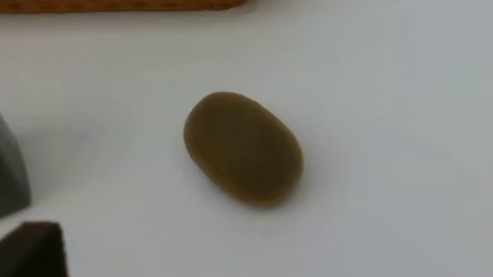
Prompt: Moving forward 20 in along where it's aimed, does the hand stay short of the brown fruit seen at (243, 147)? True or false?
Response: false

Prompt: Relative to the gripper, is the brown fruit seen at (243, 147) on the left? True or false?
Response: true

